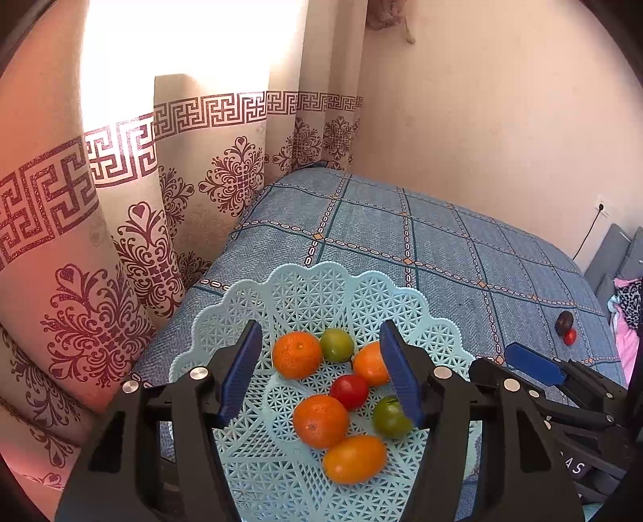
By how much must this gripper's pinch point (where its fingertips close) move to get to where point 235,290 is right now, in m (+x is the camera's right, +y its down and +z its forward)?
(-0.064, -0.013, 0.051)

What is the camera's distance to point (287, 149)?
47.5cm

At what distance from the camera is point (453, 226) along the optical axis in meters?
0.432

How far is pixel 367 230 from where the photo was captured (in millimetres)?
362

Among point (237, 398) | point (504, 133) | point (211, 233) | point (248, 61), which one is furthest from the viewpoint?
point (504, 133)

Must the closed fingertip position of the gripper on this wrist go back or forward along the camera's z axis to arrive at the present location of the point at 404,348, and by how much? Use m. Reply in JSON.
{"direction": "back", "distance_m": 0.038}

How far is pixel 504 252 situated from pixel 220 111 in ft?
1.824

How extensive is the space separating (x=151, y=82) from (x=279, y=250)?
23.7 centimetres

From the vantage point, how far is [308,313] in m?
0.218

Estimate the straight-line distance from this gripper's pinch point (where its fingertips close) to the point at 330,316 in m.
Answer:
0.094

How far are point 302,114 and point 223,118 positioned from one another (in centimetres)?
30.0

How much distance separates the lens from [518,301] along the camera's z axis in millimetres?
293

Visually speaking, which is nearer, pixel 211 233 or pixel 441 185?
pixel 211 233

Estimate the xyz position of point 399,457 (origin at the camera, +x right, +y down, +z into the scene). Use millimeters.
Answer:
(60, 145, 135)

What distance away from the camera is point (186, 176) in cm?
32.1

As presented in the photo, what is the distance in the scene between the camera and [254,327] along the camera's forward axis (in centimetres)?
10.8

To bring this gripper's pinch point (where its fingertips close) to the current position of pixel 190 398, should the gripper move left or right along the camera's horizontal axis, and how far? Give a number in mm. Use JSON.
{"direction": "left", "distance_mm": 39}

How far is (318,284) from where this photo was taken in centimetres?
21.9

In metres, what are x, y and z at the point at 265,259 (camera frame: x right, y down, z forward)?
(-0.064, -0.004, 0.291)

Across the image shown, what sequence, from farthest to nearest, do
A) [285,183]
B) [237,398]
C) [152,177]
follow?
[285,183], [152,177], [237,398]

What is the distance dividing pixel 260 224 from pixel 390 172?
95.2 centimetres

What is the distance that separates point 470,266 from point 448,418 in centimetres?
35.5

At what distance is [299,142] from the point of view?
574 millimetres

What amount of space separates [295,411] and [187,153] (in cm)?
35.0

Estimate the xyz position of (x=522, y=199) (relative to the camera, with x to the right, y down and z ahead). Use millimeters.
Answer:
(1048, -327, 921)

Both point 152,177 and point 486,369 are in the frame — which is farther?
point 152,177

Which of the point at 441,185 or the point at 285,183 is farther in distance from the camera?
the point at 441,185
